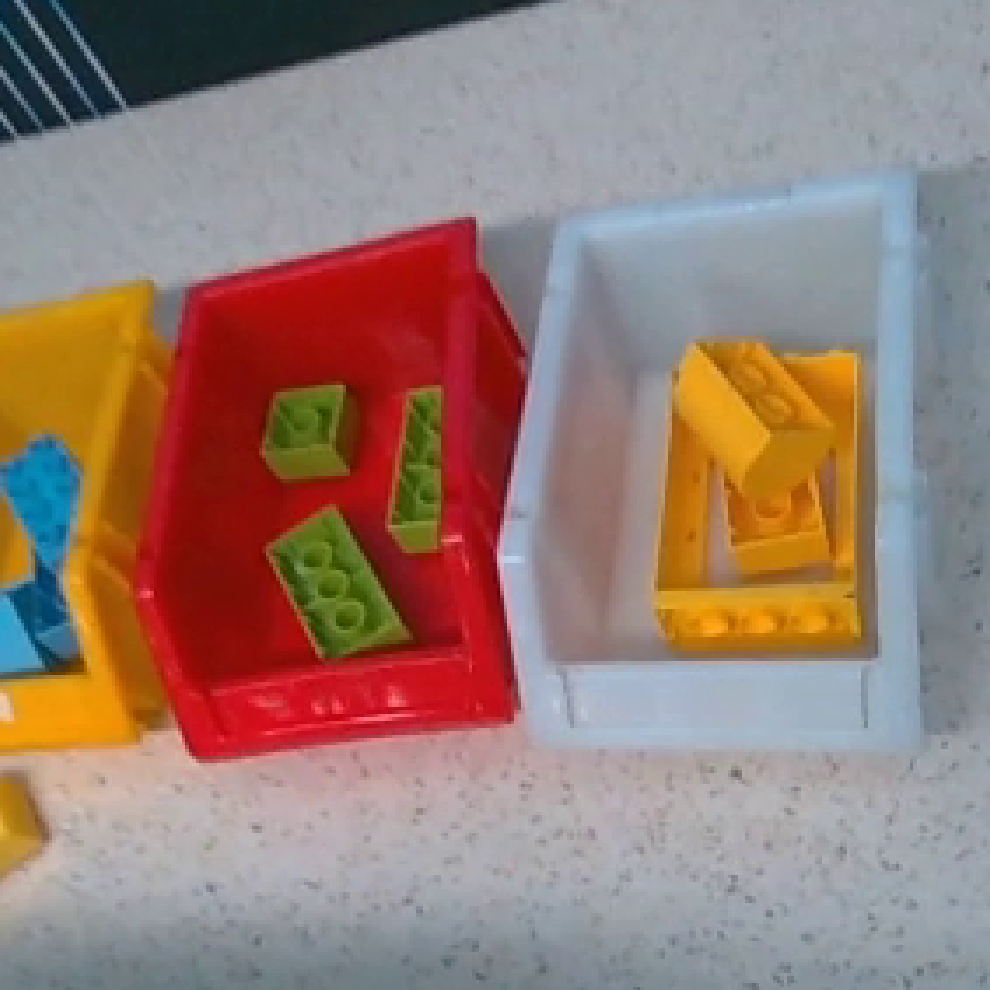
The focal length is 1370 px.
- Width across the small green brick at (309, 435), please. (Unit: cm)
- Somewhere near 3.8 cm.
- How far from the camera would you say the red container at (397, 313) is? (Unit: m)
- Estimated at 0.523 m.
